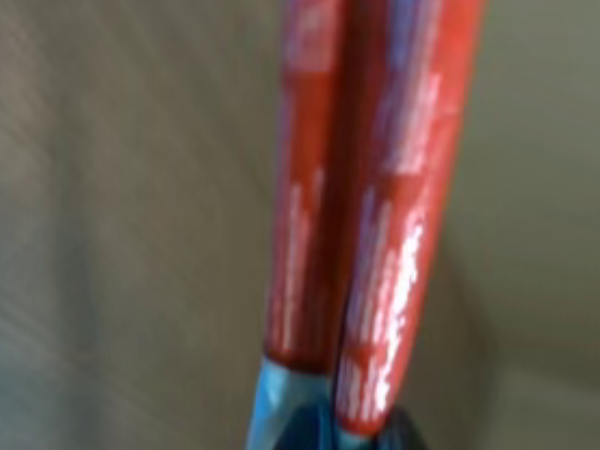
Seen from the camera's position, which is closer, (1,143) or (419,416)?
(1,143)

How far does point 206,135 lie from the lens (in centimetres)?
29.8

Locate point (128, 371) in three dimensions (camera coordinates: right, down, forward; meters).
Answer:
(-0.065, 0.056, 0.278)

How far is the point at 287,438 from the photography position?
0.082m

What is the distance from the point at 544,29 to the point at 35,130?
232 mm

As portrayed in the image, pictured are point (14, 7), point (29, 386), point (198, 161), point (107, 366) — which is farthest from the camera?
point (198, 161)

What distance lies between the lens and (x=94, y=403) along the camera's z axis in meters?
0.266

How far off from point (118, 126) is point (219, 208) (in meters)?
0.071

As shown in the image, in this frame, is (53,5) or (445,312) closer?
(53,5)

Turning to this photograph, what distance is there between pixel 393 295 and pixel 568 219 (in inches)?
16.58

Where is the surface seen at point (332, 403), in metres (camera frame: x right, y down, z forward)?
(0.004, 0.022, 0.087)

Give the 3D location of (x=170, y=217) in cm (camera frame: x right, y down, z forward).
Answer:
(-5.1, -0.3, 28.6)

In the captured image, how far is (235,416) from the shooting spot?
0.346 meters

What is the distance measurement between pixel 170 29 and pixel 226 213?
8.5 cm

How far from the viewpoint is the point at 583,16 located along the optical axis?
0.308m

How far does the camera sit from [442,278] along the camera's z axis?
0.567 metres

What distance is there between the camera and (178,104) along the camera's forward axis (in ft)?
0.918

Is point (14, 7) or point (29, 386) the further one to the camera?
point (29, 386)

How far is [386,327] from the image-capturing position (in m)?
0.080

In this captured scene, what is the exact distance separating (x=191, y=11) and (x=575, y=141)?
0.762 ft

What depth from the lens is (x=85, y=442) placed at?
0.265 metres

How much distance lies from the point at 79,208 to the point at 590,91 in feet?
0.842

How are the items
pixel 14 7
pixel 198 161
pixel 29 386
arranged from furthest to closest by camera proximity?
1. pixel 198 161
2. pixel 29 386
3. pixel 14 7
